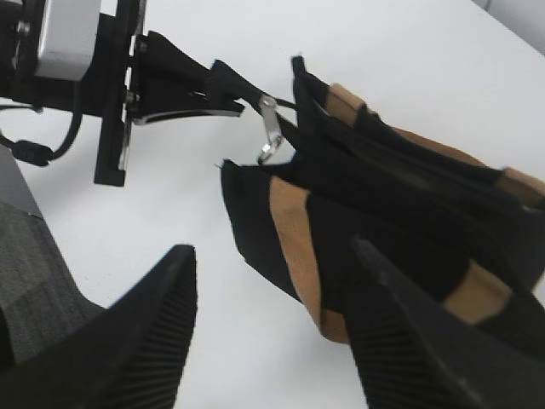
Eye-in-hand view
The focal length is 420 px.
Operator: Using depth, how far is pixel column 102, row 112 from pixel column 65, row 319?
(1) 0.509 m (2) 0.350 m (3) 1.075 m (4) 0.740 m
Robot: 3
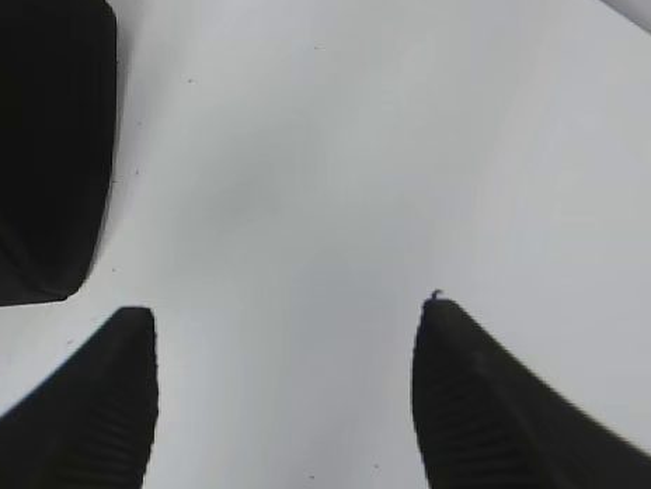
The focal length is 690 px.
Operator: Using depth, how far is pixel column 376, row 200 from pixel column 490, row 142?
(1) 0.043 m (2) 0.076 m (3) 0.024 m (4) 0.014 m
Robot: 2
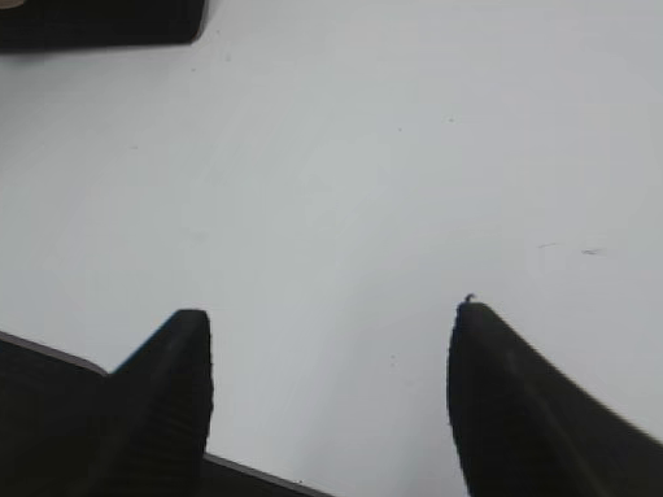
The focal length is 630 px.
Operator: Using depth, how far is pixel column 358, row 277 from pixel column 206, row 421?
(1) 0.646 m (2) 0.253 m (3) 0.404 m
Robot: 2
